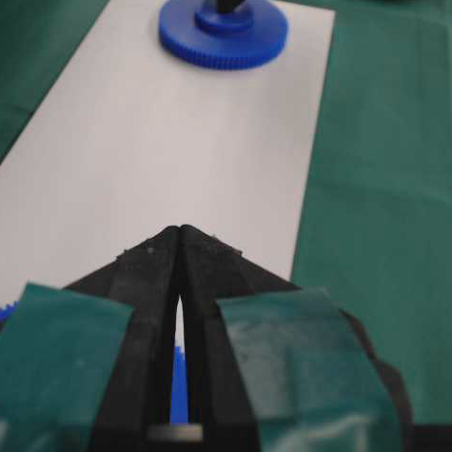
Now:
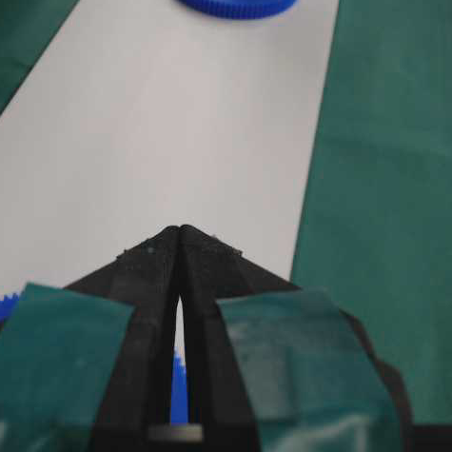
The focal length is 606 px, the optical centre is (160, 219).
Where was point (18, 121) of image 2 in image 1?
[20, 165]
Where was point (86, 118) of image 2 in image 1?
[85, 162]
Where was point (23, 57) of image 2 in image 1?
[24, 103]
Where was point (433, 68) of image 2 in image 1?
[420, 111]
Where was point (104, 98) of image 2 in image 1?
[102, 143]
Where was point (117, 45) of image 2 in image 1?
[115, 90]
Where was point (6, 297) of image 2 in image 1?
hidden
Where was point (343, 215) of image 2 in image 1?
[334, 256]
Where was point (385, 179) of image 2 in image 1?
[375, 220]
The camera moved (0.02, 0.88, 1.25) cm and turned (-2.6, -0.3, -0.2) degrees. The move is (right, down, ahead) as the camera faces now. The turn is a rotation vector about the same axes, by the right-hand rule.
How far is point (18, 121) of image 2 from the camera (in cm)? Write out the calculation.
In image 1: (20, 165)
Lens distortion: small
Without the rotation = (20, 165) rotated by (2.6, 0.3, 0.2) degrees = (23, 137)
Shift in y = 137 - 121 = 16 px
Pixels from centre = 137 - 219 = -82 px
Depth = (focal length * move down - pixels from centre * move ahead) / shift = (606 * 0.88 - (-82) * 1.25) / 16 = (533.28 - (-102.5)) / 16 = 635.78 / 16 = 39.7 cm
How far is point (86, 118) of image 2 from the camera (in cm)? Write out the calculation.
In image 1: (85, 162)
Lens distortion: small
Without the rotation = (85, 162) rotated by (2.6, 0.3, 0.2) degrees = (88, 134)
Shift in y = 134 - 118 = 16 px
Pixels from centre = 134 - 219 = -85 px
Depth = (focal length * move down - pixels from centre * move ahead) / shift = (606 * 0.88 - (-85) * 1.25) / 16 = (533.28 - (-106.25)) / 16 = 639.53 / 16 = 40.0 cm
